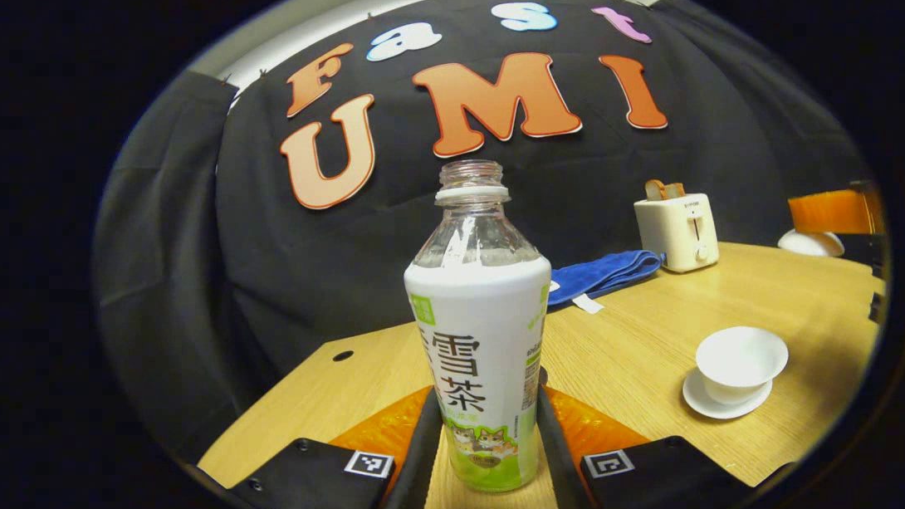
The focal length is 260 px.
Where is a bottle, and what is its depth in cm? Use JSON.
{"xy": [477, 271], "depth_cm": 8.0}
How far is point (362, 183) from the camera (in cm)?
51.6
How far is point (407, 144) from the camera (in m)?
0.498
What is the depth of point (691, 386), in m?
0.146
